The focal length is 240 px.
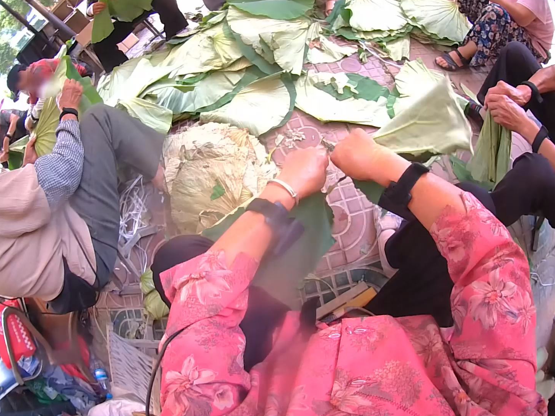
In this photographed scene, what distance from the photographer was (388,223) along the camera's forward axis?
24.28 inches

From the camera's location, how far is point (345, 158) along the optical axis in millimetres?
342

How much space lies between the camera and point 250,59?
2.660 ft

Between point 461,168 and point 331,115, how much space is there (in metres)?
0.507

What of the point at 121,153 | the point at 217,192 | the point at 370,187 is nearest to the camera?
the point at 370,187

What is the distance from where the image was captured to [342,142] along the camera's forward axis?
1.173 feet

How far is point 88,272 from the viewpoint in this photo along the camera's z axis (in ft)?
1.454

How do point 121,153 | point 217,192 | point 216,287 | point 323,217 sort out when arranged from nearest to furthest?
point 216,287
point 323,217
point 121,153
point 217,192

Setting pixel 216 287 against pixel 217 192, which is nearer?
pixel 216 287

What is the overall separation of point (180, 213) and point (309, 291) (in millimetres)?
501

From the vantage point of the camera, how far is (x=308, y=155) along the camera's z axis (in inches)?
14.49

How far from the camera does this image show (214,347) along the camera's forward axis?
0.689 ft

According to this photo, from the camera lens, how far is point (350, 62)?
0.819 m

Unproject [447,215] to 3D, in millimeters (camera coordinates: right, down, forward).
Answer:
(205, 10, 228)

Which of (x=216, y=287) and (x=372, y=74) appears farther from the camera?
(x=372, y=74)

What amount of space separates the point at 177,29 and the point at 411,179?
162.8 cm

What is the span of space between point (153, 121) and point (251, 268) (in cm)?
67.4

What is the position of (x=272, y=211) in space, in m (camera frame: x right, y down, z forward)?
(-0.007, 0.005, 0.322)

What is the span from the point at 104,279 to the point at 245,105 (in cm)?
76.3

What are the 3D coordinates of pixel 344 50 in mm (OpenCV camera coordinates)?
(299, -686, 832)

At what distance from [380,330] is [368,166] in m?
0.223

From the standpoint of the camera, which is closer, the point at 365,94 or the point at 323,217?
the point at 323,217

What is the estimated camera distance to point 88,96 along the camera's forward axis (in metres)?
0.500
